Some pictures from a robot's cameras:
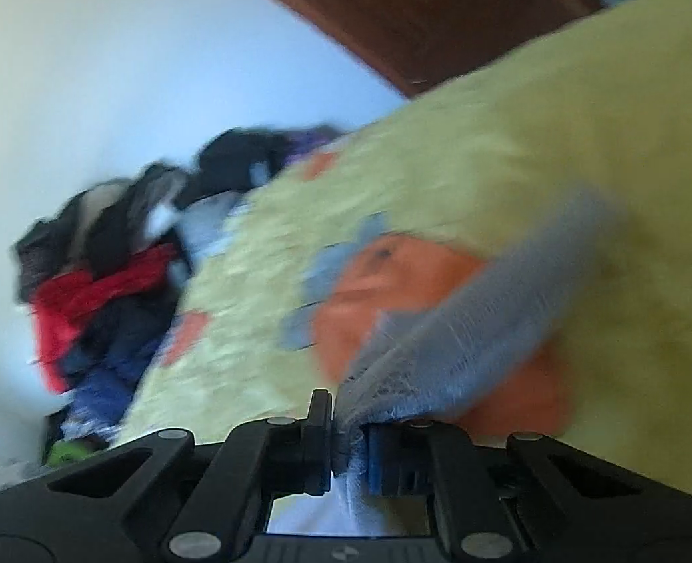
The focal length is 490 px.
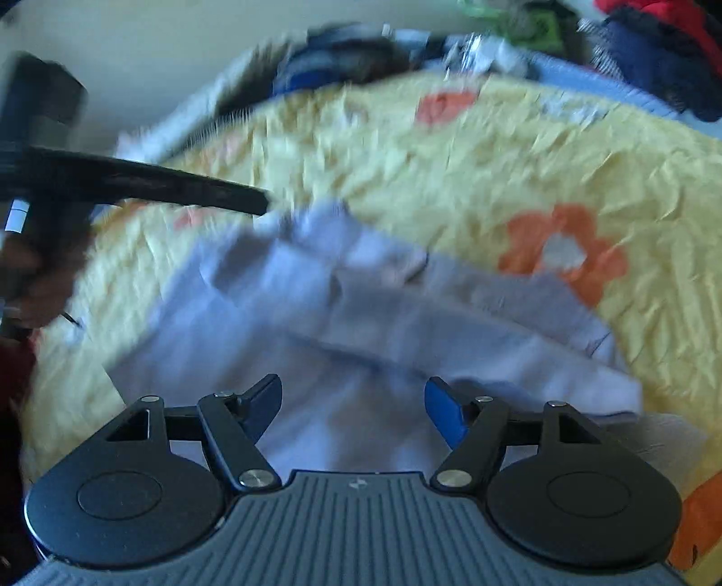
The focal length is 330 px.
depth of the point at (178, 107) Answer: 5 ft
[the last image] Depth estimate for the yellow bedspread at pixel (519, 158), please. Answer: 1 ft
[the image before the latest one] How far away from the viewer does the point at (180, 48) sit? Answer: 6 ft
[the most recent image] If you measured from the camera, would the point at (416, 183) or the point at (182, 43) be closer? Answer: the point at (416, 183)
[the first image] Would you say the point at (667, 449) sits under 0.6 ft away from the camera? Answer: yes
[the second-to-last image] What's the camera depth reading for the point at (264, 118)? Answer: 6 ft
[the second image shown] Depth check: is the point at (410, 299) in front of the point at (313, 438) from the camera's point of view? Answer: no
